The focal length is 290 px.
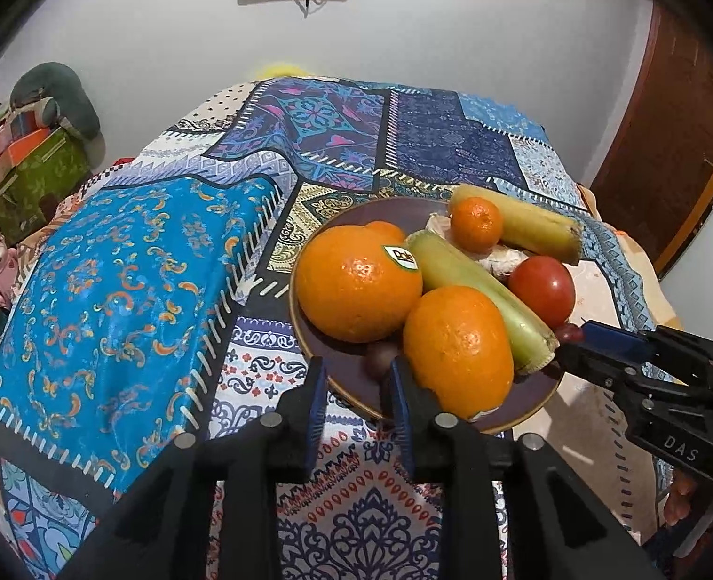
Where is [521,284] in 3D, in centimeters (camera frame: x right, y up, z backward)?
(10.3, 0.4, -16.1)

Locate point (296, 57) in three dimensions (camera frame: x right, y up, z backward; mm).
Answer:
(-239, 912, -847)

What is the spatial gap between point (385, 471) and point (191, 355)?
11.5 cm

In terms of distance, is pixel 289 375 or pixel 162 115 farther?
pixel 162 115

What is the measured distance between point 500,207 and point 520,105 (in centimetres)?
152.3

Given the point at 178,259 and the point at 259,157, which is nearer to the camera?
the point at 178,259

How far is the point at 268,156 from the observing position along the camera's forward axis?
0.766ft

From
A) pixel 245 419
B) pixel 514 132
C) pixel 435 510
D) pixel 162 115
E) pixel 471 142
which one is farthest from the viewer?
pixel 162 115

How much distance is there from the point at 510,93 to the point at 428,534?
1659 mm

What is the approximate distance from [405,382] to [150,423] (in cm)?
13.4

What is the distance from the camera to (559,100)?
1.075 m

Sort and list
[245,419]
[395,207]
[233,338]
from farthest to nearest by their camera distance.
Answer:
[395,207] → [233,338] → [245,419]

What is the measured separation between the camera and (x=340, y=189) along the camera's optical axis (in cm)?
27.2

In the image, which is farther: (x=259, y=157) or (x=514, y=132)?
(x=514, y=132)

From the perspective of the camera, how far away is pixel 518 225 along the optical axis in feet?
0.593

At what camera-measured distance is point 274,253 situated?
0.669ft

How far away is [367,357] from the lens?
0.493 ft

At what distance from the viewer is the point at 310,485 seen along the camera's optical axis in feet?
0.375

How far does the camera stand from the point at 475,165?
345 millimetres

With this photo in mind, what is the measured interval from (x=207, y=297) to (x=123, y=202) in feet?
0.512

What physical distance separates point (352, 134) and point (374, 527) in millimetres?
390

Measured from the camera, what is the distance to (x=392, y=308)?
5.18 inches

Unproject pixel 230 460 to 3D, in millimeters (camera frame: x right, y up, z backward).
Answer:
(-33, -44, -60)
